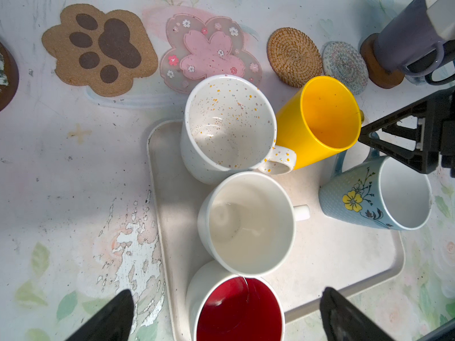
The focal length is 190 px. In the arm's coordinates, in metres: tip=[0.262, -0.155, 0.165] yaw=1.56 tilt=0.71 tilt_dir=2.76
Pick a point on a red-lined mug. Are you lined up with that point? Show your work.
Red-lined mug: at (238, 310)
Going straight down, the gripper lands at: (190, 247)
Error right in the image: about 0.060 m
Error up in the image: about -0.071 m
Image right, in the arm's axes = (cos(yaw), sin(yaw)) = (cos(1.56), sin(1.56)) = (0.011, 1.000)
Image up, in the arm's axes = (-sin(yaw), cos(yaw)) = (-1.000, 0.011)
Move = error right * image right + error up * image up = 0.060 * (0.011, 1.000) + (-0.071) * (-1.000, 0.011) = (0.072, 0.059) m
Target = tip + move = (0.262, -0.155) + (0.072, 0.059) = (0.334, -0.096) m
Distance to move = sqrt(0.072^2 + 0.059^2) = 0.093 m
Lined up (within 0.02 m)? 0.093 >= 0.02, so no
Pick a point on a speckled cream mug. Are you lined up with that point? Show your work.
Speckled cream mug: at (229, 127)
Going straight down, the gripper lands at: (190, 247)
Error right in the image: about 0.043 m
Error up in the image: about 0.146 m
Image right, in the arm's axes = (cos(yaw), sin(yaw)) = (cos(1.56), sin(1.56)) = (0.011, 1.000)
Image up, in the arm's axes = (-sin(yaw), cos(yaw)) = (-1.000, 0.011)
Move = error right * image right + error up * image up = 0.043 * (0.011, 1.000) + 0.146 * (-1.000, 0.011) = (-0.146, 0.045) m
Target = tip + move = (0.262, -0.155) + (-0.146, 0.045) = (0.116, -0.110) m
Distance to move = sqrt((-0.146)^2 + 0.045^2) = 0.153 m
Lined up (within 0.02 m)? 0.153 >= 0.02, so no
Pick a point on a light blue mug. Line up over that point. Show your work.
Light blue mug: at (374, 198)
Going straight down, the gripper lands at: (190, 247)
Error right in the image: about 0.179 m
Error up in the image: about 0.053 m
Image right, in the arm's axes = (cos(yaw), sin(yaw)) = (cos(1.56), sin(1.56)) = (0.011, 1.000)
Image up, in the arm's axes = (-sin(yaw), cos(yaw)) = (-1.000, 0.011)
Move = error right * image right + error up * image up = 0.179 * (0.011, 1.000) + 0.053 * (-1.000, 0.011) = (-0.051, 0.180) m
Target = tip + move = (0.262, -0.155) + (-0.051, 0.180) = (0.211, 0.025) m
Distance to move = sqrt((-0.051)^2 + 0.180^2) = 0.187 m
Lined up already (within 0.02 m)? 0.187 >= 0.02, so no
